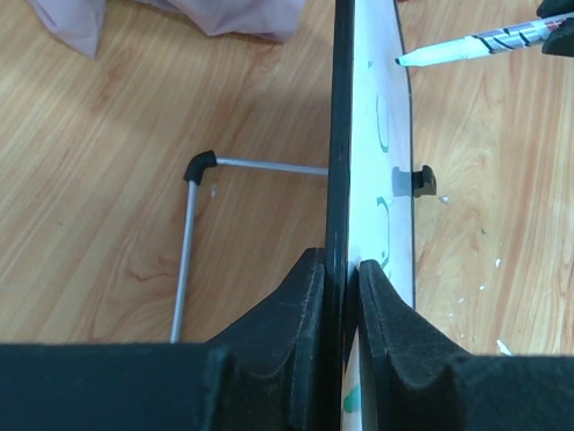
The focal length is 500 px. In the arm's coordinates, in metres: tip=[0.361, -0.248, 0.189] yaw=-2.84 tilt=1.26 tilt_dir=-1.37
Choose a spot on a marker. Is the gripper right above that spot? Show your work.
Marker: at (510, 39)
Going straight down, the gripper lands at: (254, 331)
Error right in the image ≈ 0.072 m
Error up in the image ≈ 0.101 m
Image right, in the arm's axes = (cos(yaw), sin(yaw)) = (cos(-2.84), sin(-2.84)) = (-0.955, -0.297)
Image up, in the arm's axes = (-sin(yaw), cos(yaw)) = (0.297, -0.955)
Move = error right × image right + error up × image up = 0.072 × (-0.955, -0.297) + 0.101 × (0.297, -0.955) = (-0.039, -0.118) m
Target = tip + move = (0.361, -0.248) + (-0.039, -0.118) = (0.322, -0.366) m
Distance to move = √((-0.039)² + (-0.118)²) = 0.124 m
Lined up (within 0.02 m)? 0.124 ≥ 0.02, so no
